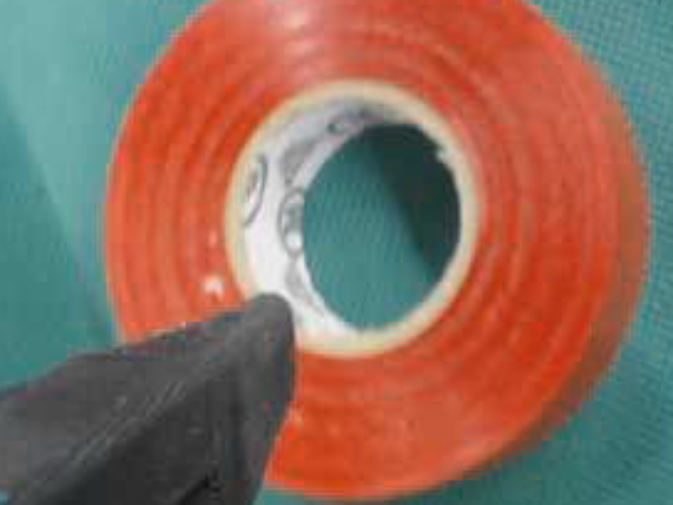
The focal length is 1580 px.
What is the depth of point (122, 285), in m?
0.215
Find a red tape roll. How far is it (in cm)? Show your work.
Position in the image: (340, 40)
Endpoints: (187, 25), (567, 411)
Size in the image = √((567 - 187)² + (411 - 25)²) = 542 px
Actual size ≈ 7.2 cm
Distance = focal length · actual size / size in the image = 1580 · 7.2 / 542 = 21.0 cm
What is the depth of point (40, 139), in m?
0.240
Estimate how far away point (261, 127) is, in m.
0.210
